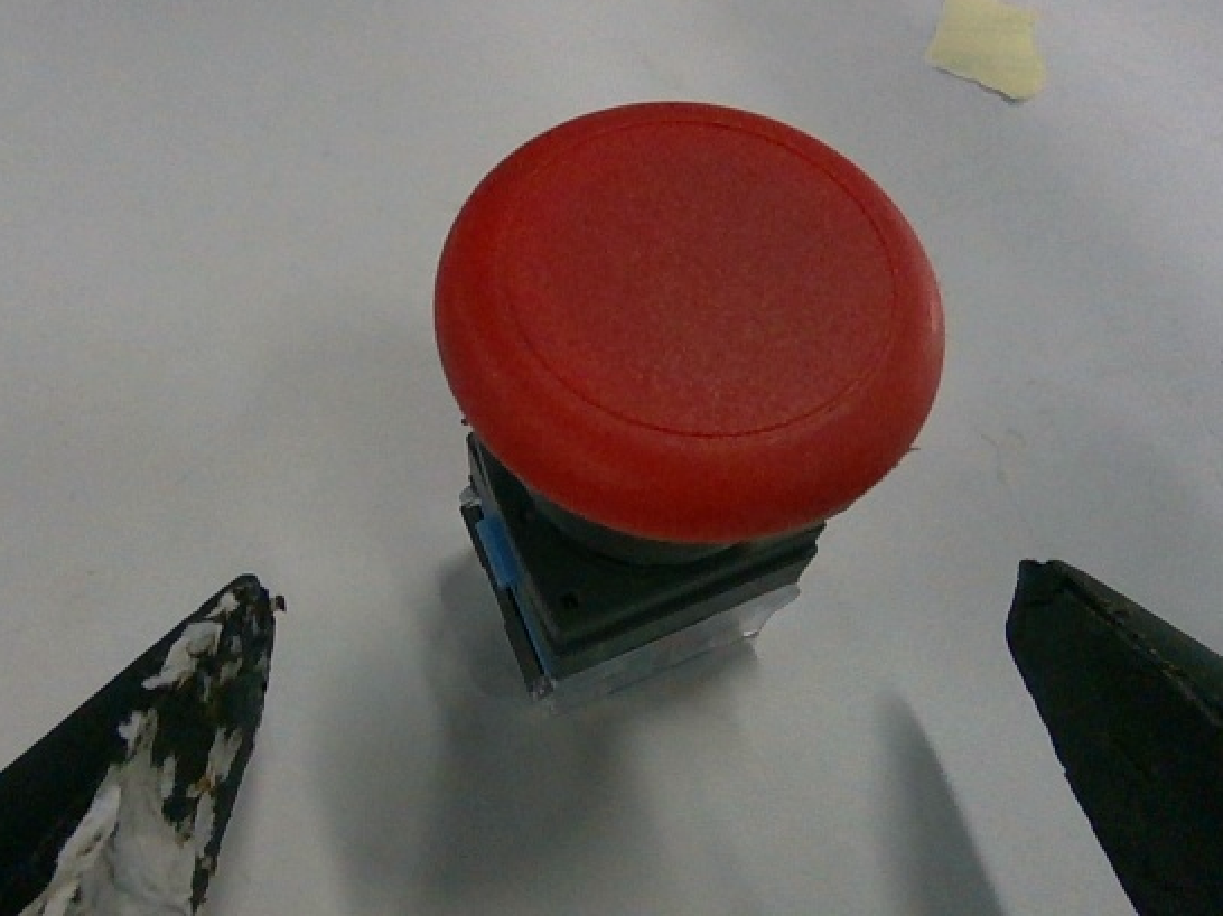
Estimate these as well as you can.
Set the gripper width for the red button: how wide is it in millimetres? Use a full sentence.
The red button measures 39 millimetres across.
what is distance of the red button to the camera
Answer in millimetres. Use a full sentence.
The depth at the red button is 67 millimetres.
